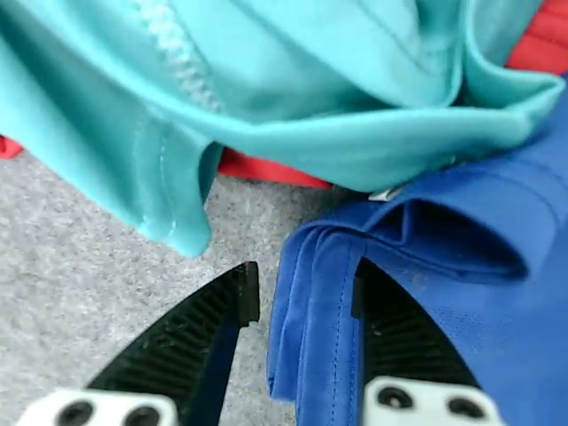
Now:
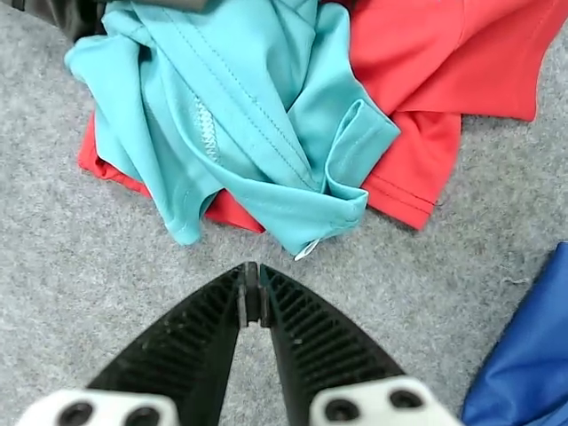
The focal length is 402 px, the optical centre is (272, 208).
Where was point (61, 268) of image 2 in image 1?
[31, 302]
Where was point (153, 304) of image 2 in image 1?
hidden
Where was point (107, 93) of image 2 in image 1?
out of view
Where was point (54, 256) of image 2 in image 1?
[12, 284]
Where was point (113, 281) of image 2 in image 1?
[111, 304]
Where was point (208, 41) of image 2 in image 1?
out of view
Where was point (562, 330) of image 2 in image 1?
out of view
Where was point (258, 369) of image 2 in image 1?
hidden
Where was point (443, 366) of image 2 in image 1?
out of view
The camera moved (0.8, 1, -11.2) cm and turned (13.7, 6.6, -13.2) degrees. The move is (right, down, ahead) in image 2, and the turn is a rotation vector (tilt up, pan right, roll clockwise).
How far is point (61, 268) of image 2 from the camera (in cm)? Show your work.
In image 1: (31, 302)
Lens distortion: small
With the camera's turn undone = (31, 302) rotated by (-13.7, -6.6, 13.2) degrees = (-89, 348)
Disparity in x = -89 − 61 = -150 px
Pixels from centre = -89 − 272 = -361 px
Depth = (focal length × move right − pixels from centre × move ahead) / disparity = (402 × 0.8 − (-361) × (-11.2)) / (-150) = (321.6 − 4043.2) / (-150) = -3721.6 / (-150) = 24.8 cm
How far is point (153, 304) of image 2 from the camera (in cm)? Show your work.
In image 1: hidden, so can't triangulate
Estimated depth ≈ 25.0 cm
